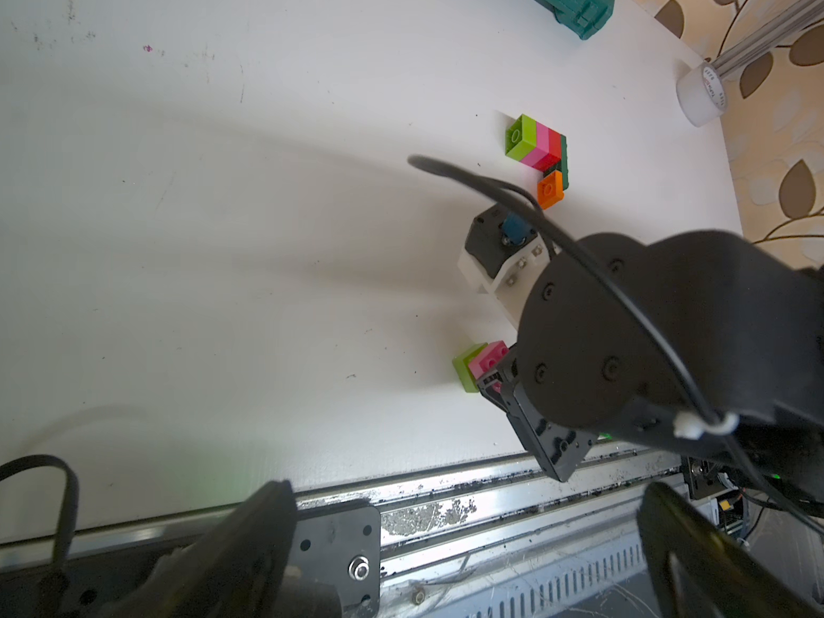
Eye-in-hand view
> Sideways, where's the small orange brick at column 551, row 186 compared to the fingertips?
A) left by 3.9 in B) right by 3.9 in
B
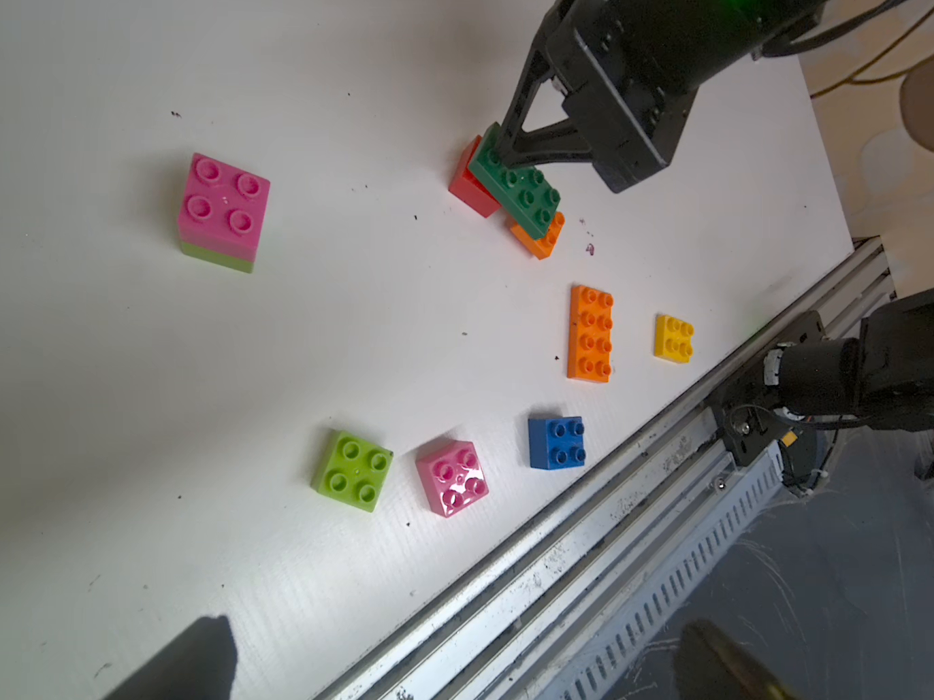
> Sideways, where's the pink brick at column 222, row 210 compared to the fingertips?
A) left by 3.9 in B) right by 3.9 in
A
